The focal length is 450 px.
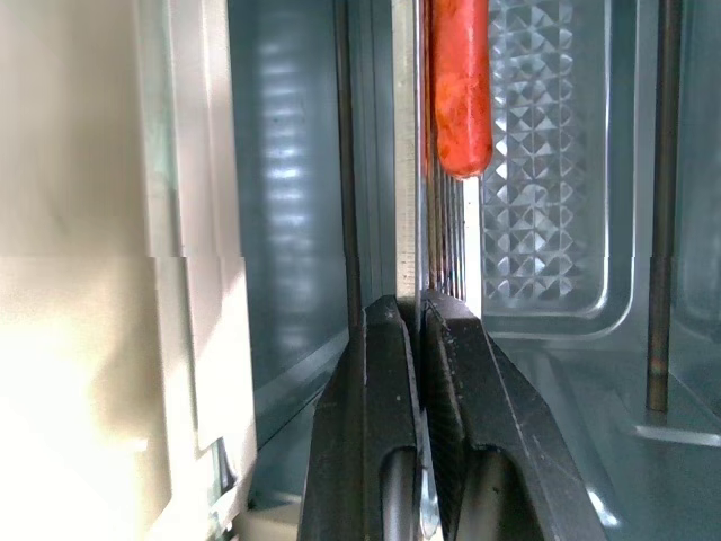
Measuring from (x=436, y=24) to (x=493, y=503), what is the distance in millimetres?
88

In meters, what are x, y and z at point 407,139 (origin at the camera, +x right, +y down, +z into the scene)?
(0.010, -0.025, 0.083)

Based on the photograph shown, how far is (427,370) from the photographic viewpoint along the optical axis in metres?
0.077

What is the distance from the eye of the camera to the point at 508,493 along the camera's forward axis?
0.190ft

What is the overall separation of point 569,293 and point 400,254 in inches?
10.24

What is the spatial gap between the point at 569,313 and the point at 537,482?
279mm

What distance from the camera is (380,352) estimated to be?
0.234 ft

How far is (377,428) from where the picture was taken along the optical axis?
0.197 feet

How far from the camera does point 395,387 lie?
65 mm

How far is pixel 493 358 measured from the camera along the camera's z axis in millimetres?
69

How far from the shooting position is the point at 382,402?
0.063 m

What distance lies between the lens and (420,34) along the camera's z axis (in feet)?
0.281

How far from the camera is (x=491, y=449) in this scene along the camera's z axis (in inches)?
2.25

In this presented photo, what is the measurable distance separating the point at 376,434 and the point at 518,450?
0.019 m

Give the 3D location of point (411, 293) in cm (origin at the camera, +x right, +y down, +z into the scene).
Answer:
(1.1, 0.4, 8.4)

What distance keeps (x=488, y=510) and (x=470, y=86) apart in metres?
0.076

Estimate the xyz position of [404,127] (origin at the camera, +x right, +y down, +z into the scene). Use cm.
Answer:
(0.9, -2.7, 8.3)
